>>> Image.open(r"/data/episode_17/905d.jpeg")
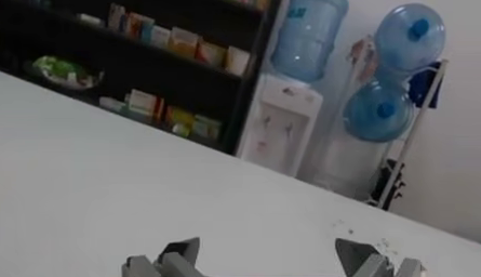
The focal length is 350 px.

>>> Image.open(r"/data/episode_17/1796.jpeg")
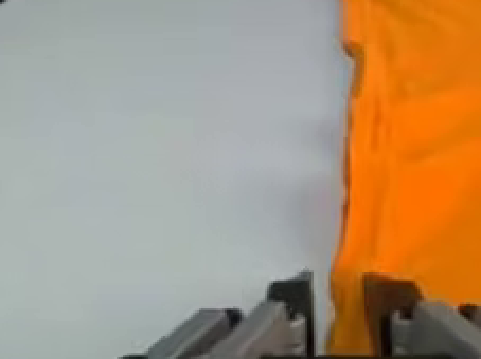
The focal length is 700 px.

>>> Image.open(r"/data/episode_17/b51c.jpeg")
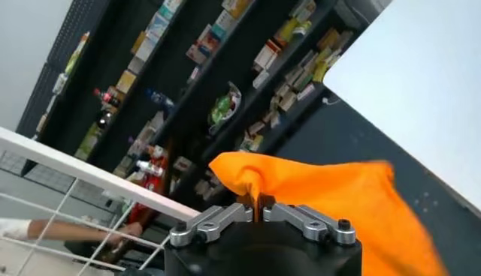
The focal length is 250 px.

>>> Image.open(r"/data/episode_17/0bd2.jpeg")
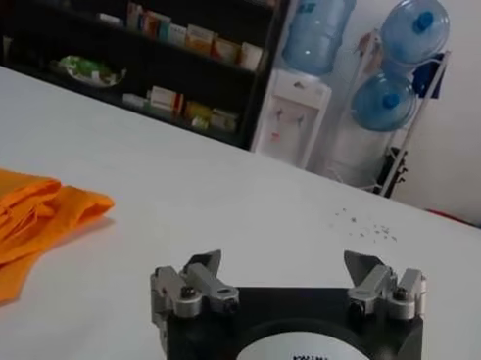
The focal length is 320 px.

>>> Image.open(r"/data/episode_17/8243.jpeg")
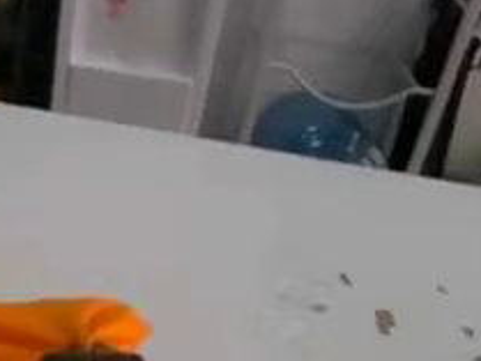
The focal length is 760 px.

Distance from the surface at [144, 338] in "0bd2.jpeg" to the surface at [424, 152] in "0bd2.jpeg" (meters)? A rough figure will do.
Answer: My estimate is 2.0 metres.
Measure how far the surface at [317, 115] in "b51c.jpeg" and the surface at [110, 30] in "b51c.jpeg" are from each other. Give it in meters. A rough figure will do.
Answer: It comes to 1.5 metres.
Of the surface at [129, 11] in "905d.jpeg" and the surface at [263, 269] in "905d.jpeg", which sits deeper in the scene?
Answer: The surface at [129, 11] in "905d.jpeg" is more distant.
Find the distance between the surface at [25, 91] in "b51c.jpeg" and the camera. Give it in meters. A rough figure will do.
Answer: It's 1.6 metres away.
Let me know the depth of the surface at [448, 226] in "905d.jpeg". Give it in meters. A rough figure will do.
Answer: It's 1.9 metres away.
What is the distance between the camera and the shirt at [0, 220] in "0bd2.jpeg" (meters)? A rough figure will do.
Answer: I'd say 0.3 metres.
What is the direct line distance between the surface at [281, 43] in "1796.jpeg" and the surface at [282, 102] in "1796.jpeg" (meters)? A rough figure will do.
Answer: The distance is about 0.1 metres.
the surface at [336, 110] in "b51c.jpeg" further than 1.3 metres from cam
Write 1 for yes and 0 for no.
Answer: 1
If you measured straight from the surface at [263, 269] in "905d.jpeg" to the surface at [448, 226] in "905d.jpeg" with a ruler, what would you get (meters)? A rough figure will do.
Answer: The distance is about 2.0 metres.
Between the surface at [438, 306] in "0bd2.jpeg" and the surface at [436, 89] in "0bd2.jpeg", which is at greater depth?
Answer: That would be the surface at [436, 89] in "0bd2.jpeg".
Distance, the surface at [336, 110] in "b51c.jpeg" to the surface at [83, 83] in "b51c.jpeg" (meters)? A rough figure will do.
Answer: I get 1.7 metres.
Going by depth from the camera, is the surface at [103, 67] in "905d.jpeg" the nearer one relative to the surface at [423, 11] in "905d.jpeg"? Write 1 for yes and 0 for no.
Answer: 0
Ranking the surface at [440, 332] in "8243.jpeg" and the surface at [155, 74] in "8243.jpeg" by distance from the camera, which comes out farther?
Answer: the surface at [155, 74] in "8243.jpeg"
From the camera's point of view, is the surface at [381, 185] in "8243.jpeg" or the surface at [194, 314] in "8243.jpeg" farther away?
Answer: The surface at [381, 185] in "8243.jpeg" is more distant.
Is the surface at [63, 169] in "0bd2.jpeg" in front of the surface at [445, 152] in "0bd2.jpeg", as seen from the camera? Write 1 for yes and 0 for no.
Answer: 1
